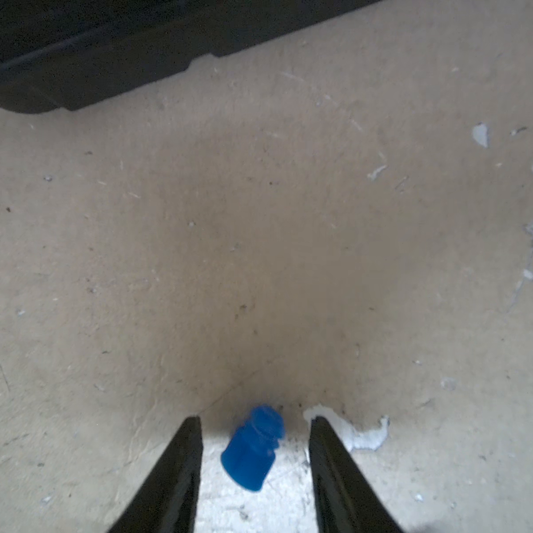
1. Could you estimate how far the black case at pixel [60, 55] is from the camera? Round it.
7 centimeters
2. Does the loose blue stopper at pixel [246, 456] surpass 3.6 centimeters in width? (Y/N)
N
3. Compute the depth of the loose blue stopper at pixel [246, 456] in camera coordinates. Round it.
10 centimeters
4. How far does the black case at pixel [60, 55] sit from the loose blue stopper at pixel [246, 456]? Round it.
12 centimeters
